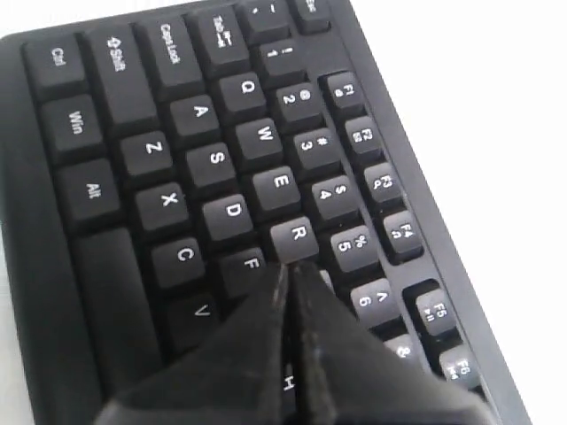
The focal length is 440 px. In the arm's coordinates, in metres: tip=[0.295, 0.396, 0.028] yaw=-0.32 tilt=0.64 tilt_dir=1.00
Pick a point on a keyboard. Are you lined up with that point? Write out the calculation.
Keyboard: pixel (191, 145)
Spot straight below the gripper: (274, 316)
Offset right in the image ≈ -0.030 m
Offset up in the image ≈ 0.055 m
Image right, in the arm's axes = (cos(yaw), sin(yaw)) = (cos(-0.32), sin(-0.32)) = (0.949, -0.315)
Image up, in the arm's axes = (-sin(yaw), cos(yaw)) = (0.315, 0.949)
Move = offset right · image right + offset up · image up = -0.030 · (0.949, -0.315) + 0.055 · (0.315, 0.949) = (-0.011, 0.062) m
New position = tip + move = (0.295, 0.396) + (-0.011, 0.062) = (0.284, 0.458) m
Distance to move = √((-0.011)² + 0.062²) = 0.063 m
Lined up (within 0.02 m)? 0.063 ≥ 0.02, so no
